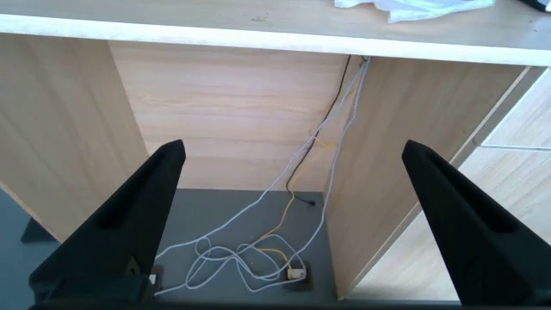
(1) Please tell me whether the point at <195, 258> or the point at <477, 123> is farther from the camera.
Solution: the point at <195, 258>
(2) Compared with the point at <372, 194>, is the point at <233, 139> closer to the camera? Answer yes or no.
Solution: no
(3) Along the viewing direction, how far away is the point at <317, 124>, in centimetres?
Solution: around 102.2 centimetres
